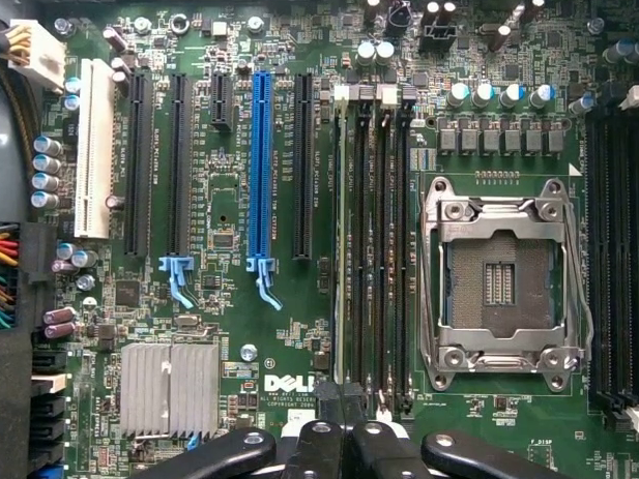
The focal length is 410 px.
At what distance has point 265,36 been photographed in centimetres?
20.9

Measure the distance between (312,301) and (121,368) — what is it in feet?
0.31

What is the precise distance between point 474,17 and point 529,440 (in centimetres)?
21.2

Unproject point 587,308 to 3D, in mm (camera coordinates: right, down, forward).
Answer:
(128, 33, 192)

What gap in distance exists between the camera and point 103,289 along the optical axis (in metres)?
0.20

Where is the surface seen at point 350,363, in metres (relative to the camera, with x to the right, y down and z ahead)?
(0.015, 0.060, 0.195)

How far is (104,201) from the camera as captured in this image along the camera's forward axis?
7.87 inches

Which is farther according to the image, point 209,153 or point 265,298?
point 209,153

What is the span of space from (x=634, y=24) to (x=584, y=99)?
0.167ft

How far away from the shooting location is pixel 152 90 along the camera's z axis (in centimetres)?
20.8

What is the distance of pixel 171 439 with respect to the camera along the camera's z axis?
0.646 feet

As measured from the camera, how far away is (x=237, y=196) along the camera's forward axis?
0.671 feet

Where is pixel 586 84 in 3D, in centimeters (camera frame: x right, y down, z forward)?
(13.4, -7.8, 20.3)

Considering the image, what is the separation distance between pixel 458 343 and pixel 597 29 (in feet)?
0.56

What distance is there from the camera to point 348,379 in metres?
0.19

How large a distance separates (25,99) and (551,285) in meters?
0.27

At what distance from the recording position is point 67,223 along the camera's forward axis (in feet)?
0.66

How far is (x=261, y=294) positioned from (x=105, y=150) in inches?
4.21

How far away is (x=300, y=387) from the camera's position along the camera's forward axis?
0.650 feet
